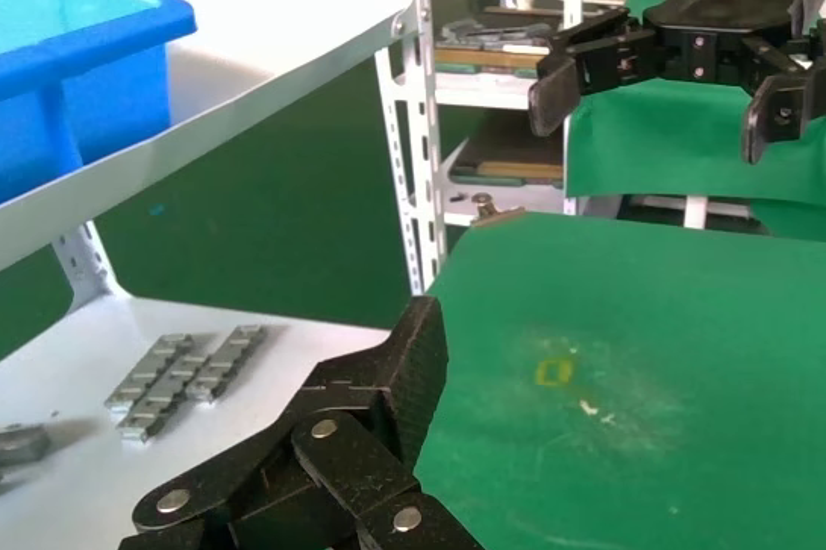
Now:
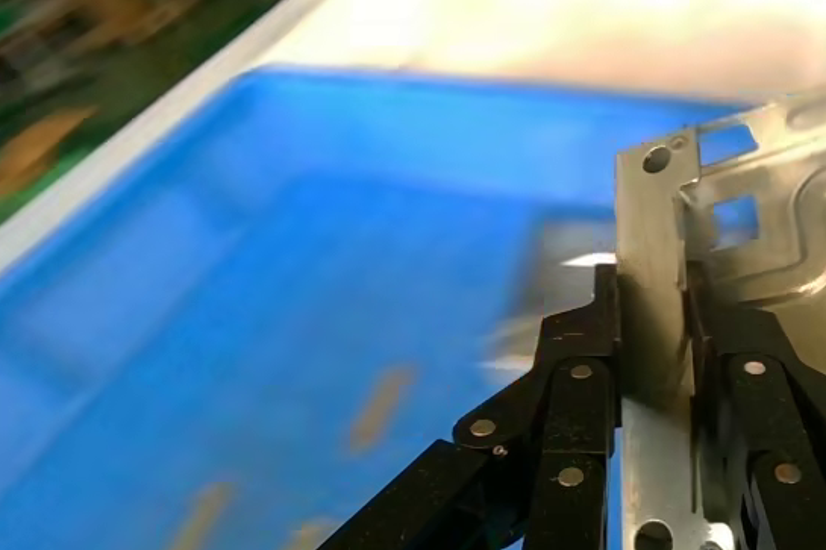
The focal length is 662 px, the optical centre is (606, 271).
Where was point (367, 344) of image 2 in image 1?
out of view
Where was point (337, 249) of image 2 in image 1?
out of view
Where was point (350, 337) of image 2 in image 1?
out of view
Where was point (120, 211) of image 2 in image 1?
out of view
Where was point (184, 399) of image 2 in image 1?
out of view
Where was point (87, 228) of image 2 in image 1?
out of view
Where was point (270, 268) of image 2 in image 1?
out of view
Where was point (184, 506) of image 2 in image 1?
out of view
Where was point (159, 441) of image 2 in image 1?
out of view
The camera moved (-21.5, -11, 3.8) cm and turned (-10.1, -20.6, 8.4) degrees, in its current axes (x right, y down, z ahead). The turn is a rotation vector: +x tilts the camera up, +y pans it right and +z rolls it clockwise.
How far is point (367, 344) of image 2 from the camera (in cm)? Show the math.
Match in image 1: out of view, so can't triangulate
Depth by eye ≈ 38.1 cm
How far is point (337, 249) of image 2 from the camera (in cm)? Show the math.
Match in image 1: out of view, so can't triangulate
Depth by eye ≈ 43.9 cm
